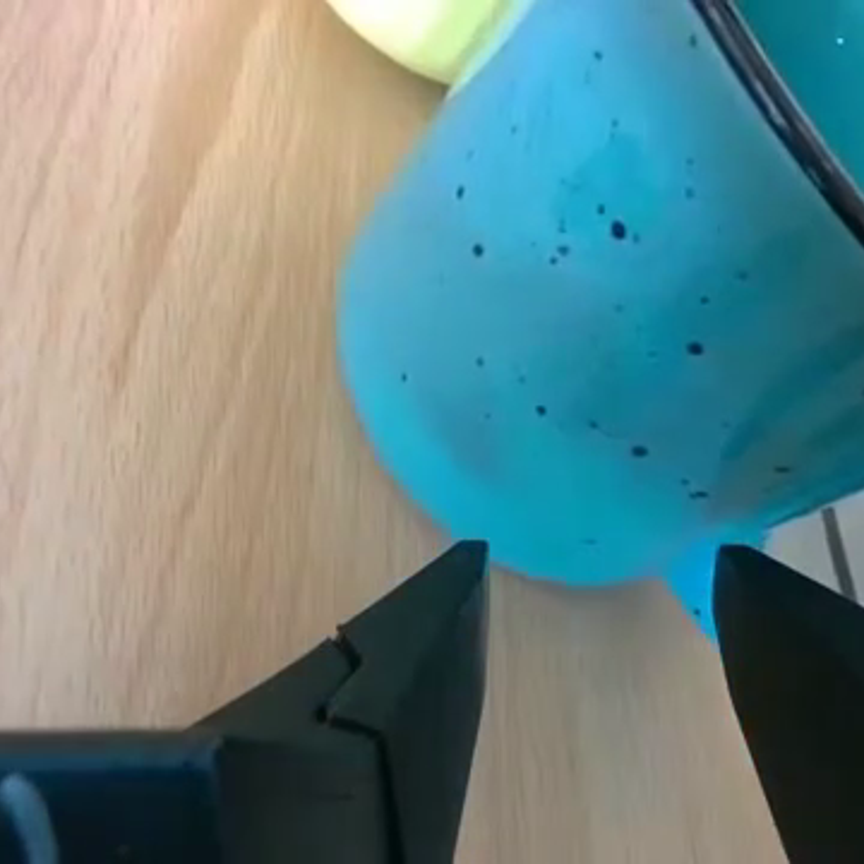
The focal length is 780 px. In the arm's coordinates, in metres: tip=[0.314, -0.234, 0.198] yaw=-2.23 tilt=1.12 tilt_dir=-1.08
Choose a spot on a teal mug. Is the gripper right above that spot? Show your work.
Teal mug: pixel (723, 286)
Going straight down, the gripper lands at: (435, 655)
Offset right in the image ≈ -0.013 m (measured parallel to the ground, though from here the point appears right of the landing spot)
Offset up in the image ≈ 0.022 m
Image right, in the arm's axes = (cos(yaw), sin(yaw)) = (cos(-2.23), sin(-2.23)) = (-0.612, -0.790)
Image up, in the arm's axes = (-sin(yaw), cos(yaw)) = (0.790, -0.612)
Move = offset right × image right + offset up × image up = -0.013 × (-0.612, -0.790) + 0.022 × (0.790, -0.612) = (0.025, -0.003) m
Goal = tip + move = (0.314, -0.234) + (0.025, -0.003) = (0.339, -0.237) m
Distance to move = √(0.025² + (-0.003)²) = 0.025 m
Lined up (within 0.02 m)? 0.025 ≥ 0.02, so no
